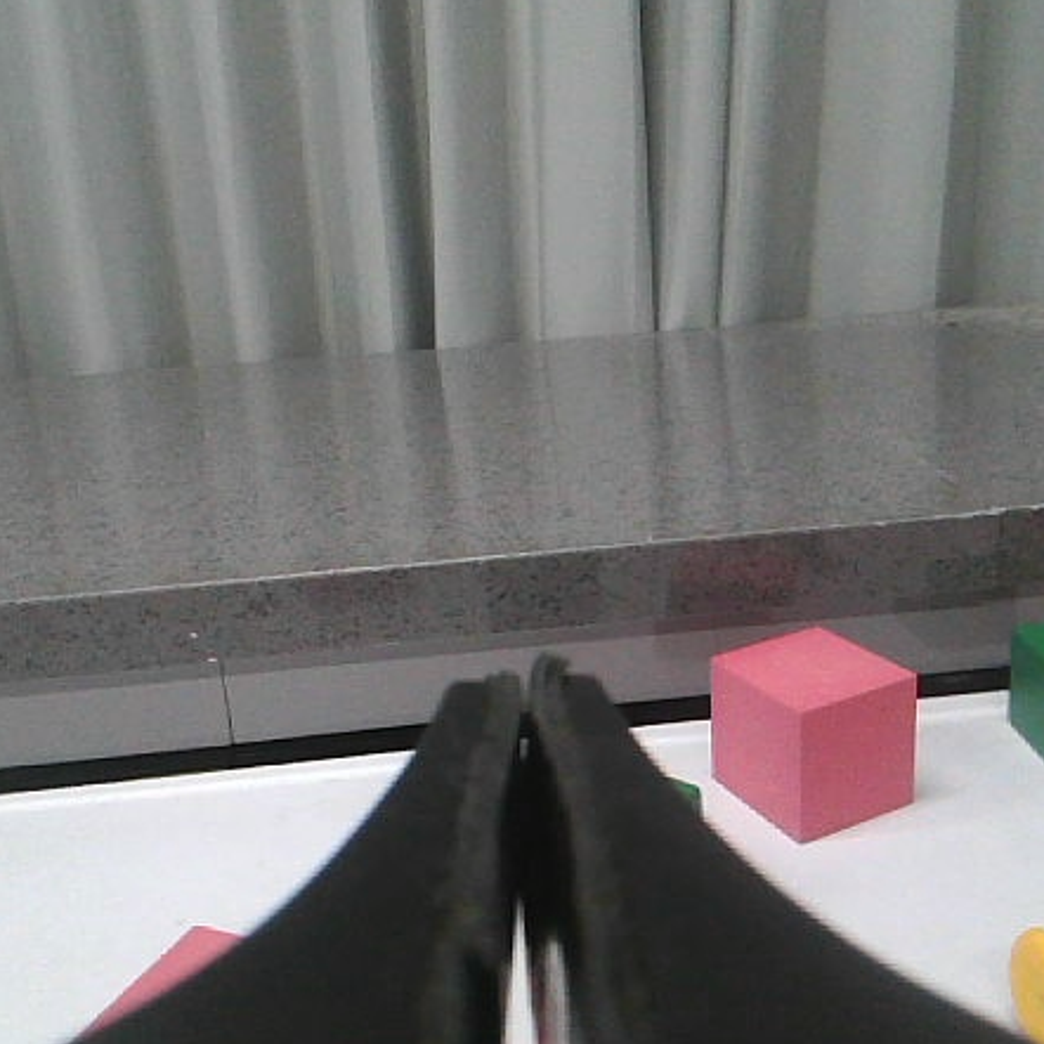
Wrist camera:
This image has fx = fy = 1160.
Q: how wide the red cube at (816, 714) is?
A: ~8.4 cm.
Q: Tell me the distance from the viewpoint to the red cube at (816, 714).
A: ~45.4 cm.
